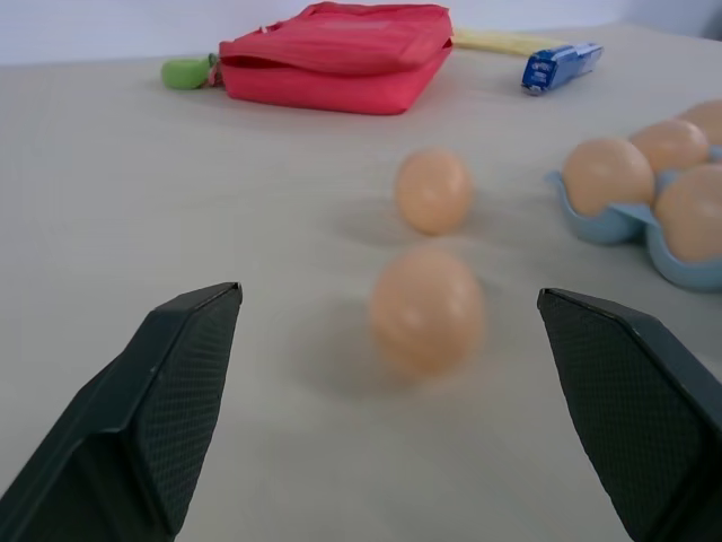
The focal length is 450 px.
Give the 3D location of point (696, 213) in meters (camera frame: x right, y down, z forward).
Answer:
(0.138, -0.024, 0.177)

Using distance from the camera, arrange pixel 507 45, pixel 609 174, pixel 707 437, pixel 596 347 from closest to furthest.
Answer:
pixel 707 437, pixel 596 347, pixel 609 174, pixel 507 45

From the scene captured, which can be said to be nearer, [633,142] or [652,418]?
[652,418]

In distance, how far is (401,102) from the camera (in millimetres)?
368

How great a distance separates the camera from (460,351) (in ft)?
0.447

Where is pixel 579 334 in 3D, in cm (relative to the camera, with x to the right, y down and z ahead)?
(4.3, 1.2, 8.5)

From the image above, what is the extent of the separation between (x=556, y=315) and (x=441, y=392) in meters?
0.057

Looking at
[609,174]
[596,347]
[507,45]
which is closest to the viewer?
[596,347]

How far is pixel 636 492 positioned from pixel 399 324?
0.078 m

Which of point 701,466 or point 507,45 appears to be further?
point 507,45

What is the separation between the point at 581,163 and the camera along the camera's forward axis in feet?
0.680

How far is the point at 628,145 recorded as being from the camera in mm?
203

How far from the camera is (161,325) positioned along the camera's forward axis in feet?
0.234

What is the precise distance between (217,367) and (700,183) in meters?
0.199

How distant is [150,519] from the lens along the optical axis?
0.209 ft

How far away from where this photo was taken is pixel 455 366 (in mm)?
138

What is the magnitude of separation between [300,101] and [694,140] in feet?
0.949

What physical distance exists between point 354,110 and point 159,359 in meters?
0.351

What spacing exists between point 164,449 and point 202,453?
16 mm

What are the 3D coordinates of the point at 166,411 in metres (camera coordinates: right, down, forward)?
(-0.028, 0.020, 0.063)

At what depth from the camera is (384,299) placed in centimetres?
14.2

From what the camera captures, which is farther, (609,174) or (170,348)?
(609,174)

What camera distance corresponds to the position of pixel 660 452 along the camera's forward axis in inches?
2.46
